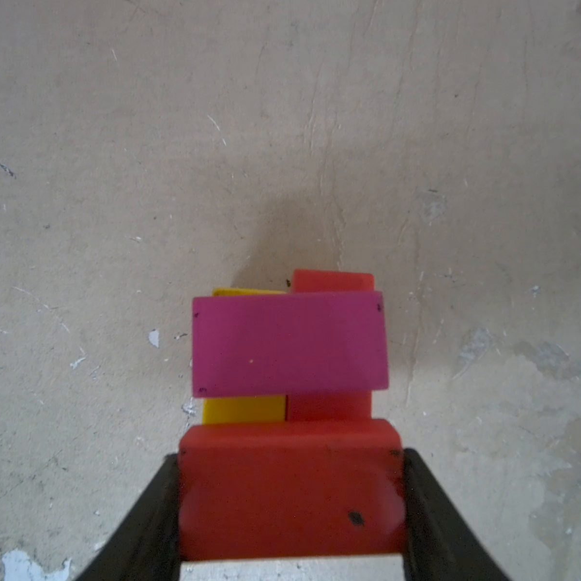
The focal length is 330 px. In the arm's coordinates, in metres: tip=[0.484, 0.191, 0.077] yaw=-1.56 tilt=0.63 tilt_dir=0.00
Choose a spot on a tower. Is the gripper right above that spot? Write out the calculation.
Tower: pixel (328, 406)
Where the gripper would land: (280, 475)
Error right in the image ≈ 0.015 m
Error up in the image ≈ 0.018 m
Image right, in the arm's axes = (cos(yaw), sin(yaw)) = (cos(-1.56), sin(-1.56)) = (0.011, -1.000)
Image up, in the arm's axes = (-sin(yaw), cos(yaw)) = (1.000, 0.011)
Move = error right × image right + error up × image up = 0.015 × (0.011, -1.000) + 0.018 × (1.000, 0.011) = (0.018, -0.015) m
Goal = tip + move = (0.484, 0.191) + (0.018, -0.015) = (0.502, 0.176) m
Length of the move = √(0.018² + (-0.015)²) = 0.023 m
Lined up (within 0.02 m)? 0.023 ≥ 0.02, so no
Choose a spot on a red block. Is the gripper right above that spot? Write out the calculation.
Red block: pixel (290, 502)
Where the gripper would land: (280, 475)
Error right in the image ≈ 0.003 m
Error up in the image ≈ -0.001 m
Image right, in the arm's axes = (cos(yaw), sin(yaw)) = (cos(-1.56), sin(-1.56)) = (0.011, -1.000)
Image up, in the arm's axes = (-sin(yaw), cos(yaw)) = (1.000, 0.011)
Move = error right × image right + error up × image up = 0.003 × (0.011, -1.000) + (-0.001) × (1.000, 0.011) = (-0.001, -0.003) m
Goal = tip + move = (0.484, 0.191) + (-0.001, -0.003) = (0.483, 0.188) m
Length of the move = √((-0.001)² + (-0.003)²) = 0.003 m
Lined up (within 0.02 m)? 0.003 < 0.02, so yes
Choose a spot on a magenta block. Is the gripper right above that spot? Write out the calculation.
Magenta block: pixel (290, 344)
Where the gripper would land: (280, 475)
Error right in the image ≈ 0.003 m
Error up in the image ≈ 0.035 m
Image right, in the arm's axes = (cos(yaw), sin(yaw)) = (cos(-1.56), sin(-1.56)) = (0.011, -1.000)
Image up, in the arm's axes = (-sin(yaw), cos(yaw)) = (1.000, 0.011)
Move = error right × image right + error up × image up = 0.003 × (0.011, -1.000) + 0.035 × (1.000, 0.011) = (0.035, -0.003) m
Goal = tip + move = (0.484, 0.191) + (0.035, -0.003) = (0.519, 0.188) m
Length of the move = √(0.035² + (-0.003)²) = 0.035 m
Lined up (within 0.02 m)? 0.035 ≥ 0.02, so no
